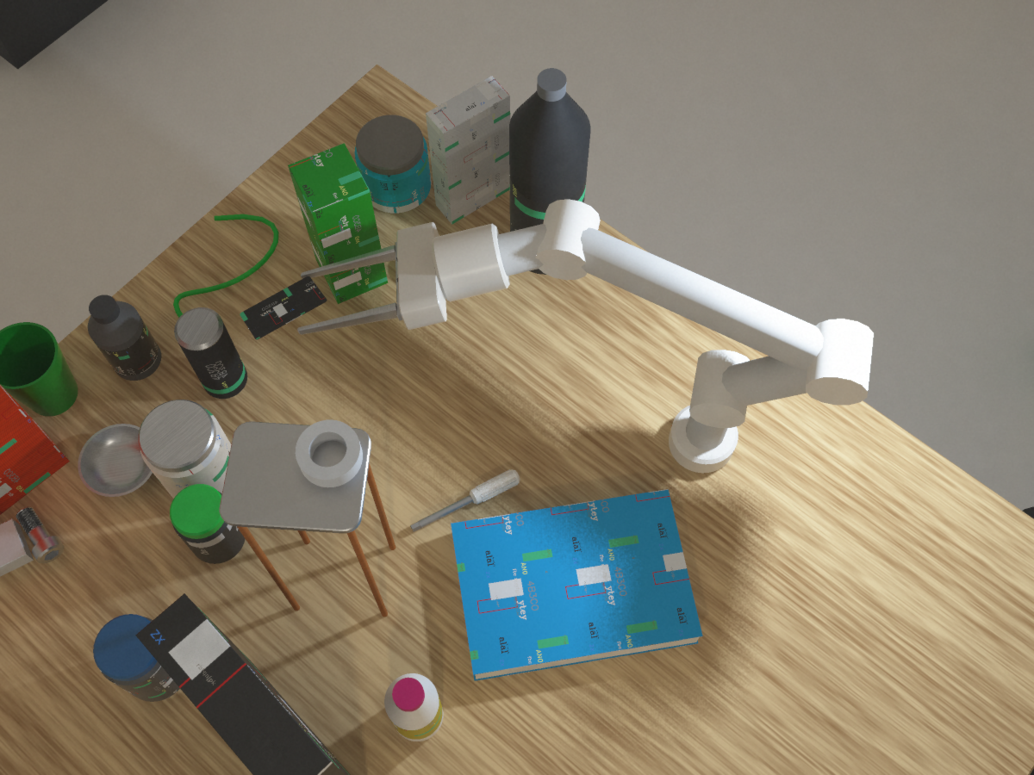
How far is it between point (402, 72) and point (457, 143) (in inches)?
53.96

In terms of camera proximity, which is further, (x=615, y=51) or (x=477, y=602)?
(x=615, y=51)

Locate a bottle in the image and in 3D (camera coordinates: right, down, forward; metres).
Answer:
[546,151], at (0.031, -0.249, 1.221)

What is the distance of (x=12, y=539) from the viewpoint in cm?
126.8

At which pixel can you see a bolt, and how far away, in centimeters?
(40, 536), 126.7 centimeters

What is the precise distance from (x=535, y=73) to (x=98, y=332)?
156.5cm

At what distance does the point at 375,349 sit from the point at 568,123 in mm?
371

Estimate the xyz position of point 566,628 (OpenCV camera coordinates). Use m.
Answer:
(0.052, 0.253, 1.215)

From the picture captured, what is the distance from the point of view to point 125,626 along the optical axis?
1135mm

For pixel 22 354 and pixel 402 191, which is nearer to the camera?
pixel 22 354

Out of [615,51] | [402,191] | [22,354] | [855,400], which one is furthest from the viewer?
[615,51]

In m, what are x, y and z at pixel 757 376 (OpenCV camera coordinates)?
(0.239, -0.011, 1.146)

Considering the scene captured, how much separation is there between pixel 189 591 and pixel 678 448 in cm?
56.3

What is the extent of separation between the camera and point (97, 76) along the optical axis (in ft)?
8.582

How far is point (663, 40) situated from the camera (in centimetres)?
266.0

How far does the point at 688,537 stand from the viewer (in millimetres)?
1292

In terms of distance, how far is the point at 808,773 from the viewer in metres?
1.185

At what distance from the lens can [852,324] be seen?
1.089 m

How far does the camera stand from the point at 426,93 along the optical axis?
2.595m
